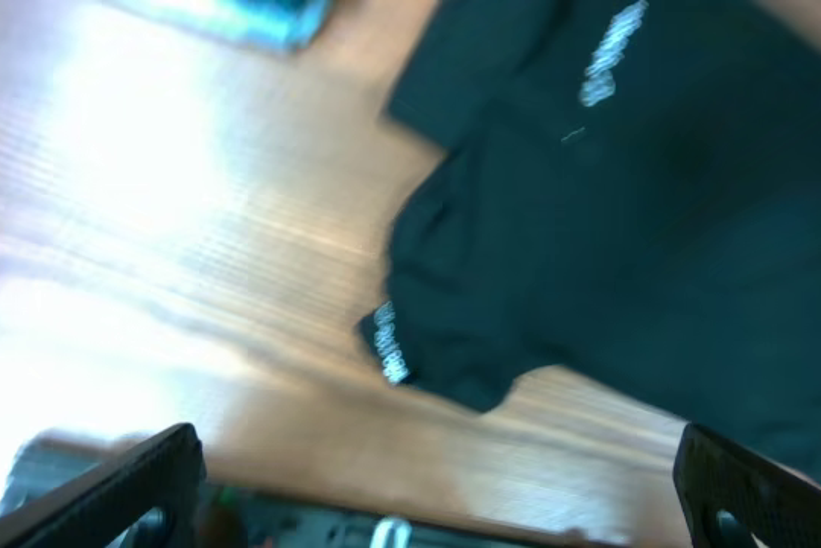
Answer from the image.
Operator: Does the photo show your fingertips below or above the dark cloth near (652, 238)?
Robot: below
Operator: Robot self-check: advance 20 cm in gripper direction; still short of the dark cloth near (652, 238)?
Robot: yes
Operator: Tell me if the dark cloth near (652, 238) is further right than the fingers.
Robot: yes
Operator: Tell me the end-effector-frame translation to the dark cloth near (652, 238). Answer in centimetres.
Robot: 20.2 to the right, 10.5 down, 37.2 forward
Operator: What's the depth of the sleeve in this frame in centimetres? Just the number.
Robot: 42.9
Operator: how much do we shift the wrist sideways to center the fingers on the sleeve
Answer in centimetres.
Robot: 3.5 to the right
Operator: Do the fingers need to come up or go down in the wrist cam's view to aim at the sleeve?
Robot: up
